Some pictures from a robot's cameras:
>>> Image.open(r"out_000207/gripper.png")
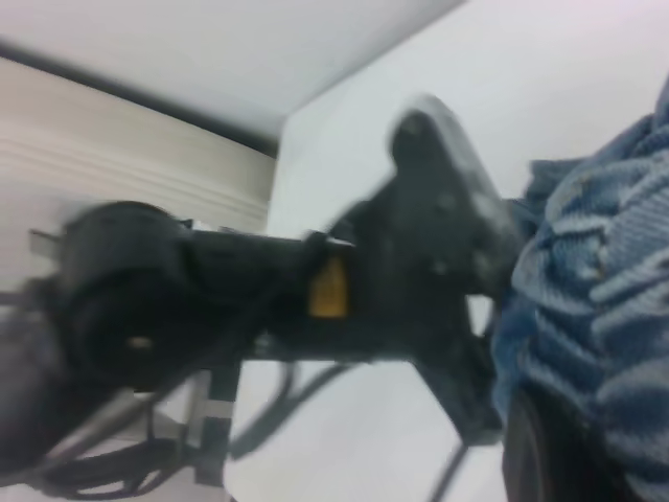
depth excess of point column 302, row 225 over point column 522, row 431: 77.3 cm
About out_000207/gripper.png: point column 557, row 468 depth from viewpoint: 9.2 cm
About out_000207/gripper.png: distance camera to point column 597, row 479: 8.9 cm
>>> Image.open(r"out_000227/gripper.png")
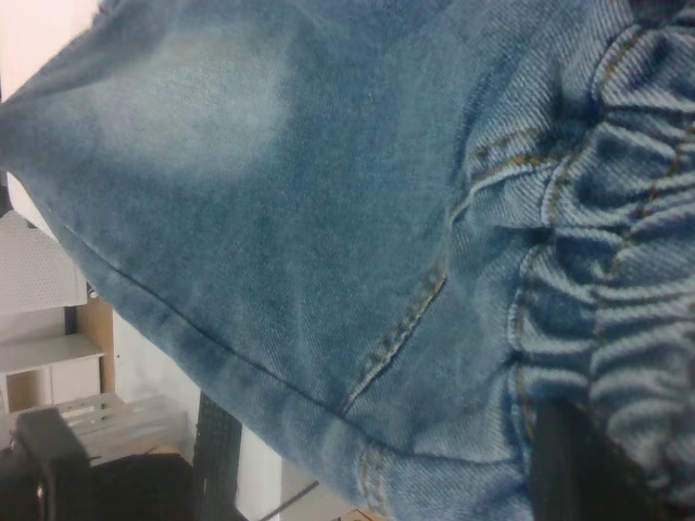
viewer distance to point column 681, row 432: 10.8 cm
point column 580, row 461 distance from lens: 9.8 cm
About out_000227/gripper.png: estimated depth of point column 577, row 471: 9.5 cm
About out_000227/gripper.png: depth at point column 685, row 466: 10.7 cm
